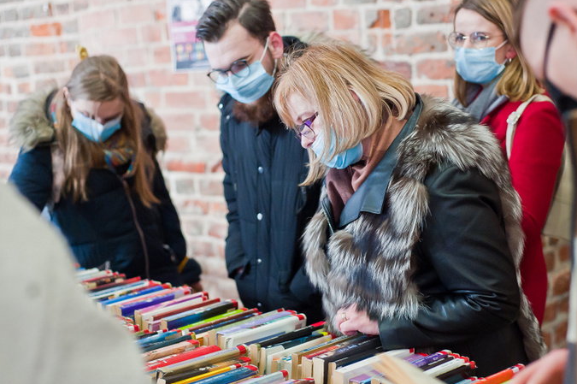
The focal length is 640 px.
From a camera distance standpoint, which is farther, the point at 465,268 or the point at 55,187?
the point at 55,187

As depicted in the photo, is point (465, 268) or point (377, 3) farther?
point (377, 3)

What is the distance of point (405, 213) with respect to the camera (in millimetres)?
1584

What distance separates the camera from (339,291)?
1722mm

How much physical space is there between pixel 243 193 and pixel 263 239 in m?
0.21

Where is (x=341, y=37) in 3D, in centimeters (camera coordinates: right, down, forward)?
(23, -68, 284)

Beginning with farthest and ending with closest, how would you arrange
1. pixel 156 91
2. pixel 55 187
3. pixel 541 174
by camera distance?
pixel 156 91 → pixel 55 187 → pixel 541 174

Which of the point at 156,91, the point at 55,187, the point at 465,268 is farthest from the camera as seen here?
the point at 156,91

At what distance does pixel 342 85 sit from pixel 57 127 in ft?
4.37

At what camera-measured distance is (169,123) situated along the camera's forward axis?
12.1 feet

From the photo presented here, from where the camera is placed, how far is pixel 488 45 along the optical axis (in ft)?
7.58

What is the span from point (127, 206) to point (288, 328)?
118 cm

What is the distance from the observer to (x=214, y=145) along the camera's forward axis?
3.50 m

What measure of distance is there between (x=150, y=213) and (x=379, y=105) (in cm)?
137

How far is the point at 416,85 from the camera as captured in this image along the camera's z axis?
8.78ft

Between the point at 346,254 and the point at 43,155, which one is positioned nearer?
the point at 346,254

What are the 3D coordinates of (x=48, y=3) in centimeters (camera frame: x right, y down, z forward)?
(-155, -121, 420)

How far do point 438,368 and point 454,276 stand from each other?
0.83 feet

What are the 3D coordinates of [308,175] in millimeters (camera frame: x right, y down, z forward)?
(65, -53, 2101)

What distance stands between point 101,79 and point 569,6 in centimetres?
207

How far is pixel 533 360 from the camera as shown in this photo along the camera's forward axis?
1.75m

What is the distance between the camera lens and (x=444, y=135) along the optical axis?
1.65 metres

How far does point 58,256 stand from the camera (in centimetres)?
69
